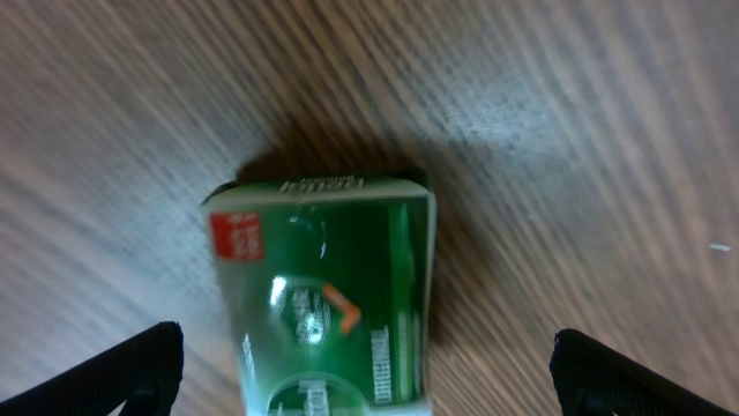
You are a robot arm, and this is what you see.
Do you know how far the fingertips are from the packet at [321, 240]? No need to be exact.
0.03m
